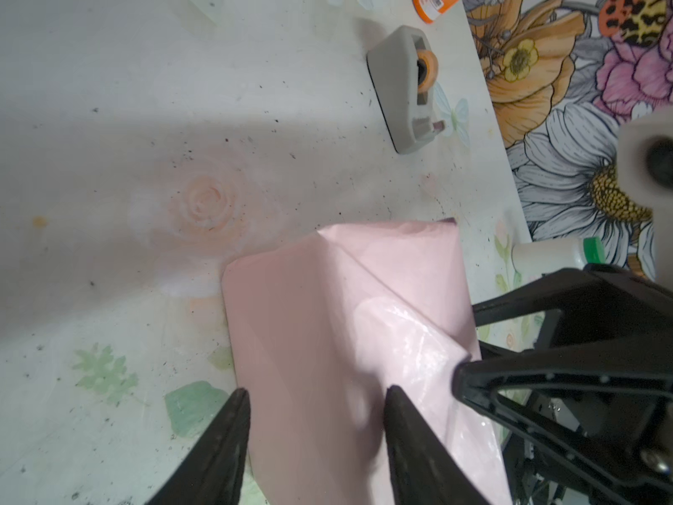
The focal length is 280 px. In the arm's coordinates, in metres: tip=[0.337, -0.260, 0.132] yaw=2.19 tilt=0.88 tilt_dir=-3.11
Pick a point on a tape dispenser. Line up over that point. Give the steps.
Tape dispenser: pixel (401, 96)
Spot straight below the gripper: (216, 360)
Error right in the picture ≈ 0.174 m
Error up in the picture ≈ 0.248 m
Picture right, in the arm's axes = (cos(yaw), sin(yaw)) = (cos(2.19), sin(2.19)) = (-0.580, 0.814)
Picture up, in the arm's axes = (-sin(yaw), cos(yaw)) = (-0.814, -0.580)
Move = error right × picture right + error up × picture up = 0.174 × (-0.580, 0.814) + 0.248 × (-0.814, -0.580) = (-0.303, -0.002) m
Target = tip + move = (0.337, -0.260) + (-0.303, -0.002) = (0.034, -0.262) m
Length of the move = √((-0.303)² + (-0.002)²) = 0.303 m
Lined up already (within 0.02 m)? 0.303 ≥ 0.02, so no
